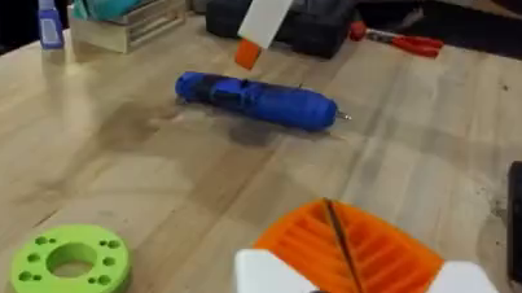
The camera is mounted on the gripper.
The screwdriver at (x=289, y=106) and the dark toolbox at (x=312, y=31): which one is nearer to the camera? screwdriver
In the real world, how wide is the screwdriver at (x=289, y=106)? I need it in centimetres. 4.3
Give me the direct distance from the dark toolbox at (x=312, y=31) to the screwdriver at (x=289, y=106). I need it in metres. 0.264
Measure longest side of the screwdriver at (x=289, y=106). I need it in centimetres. 22.9
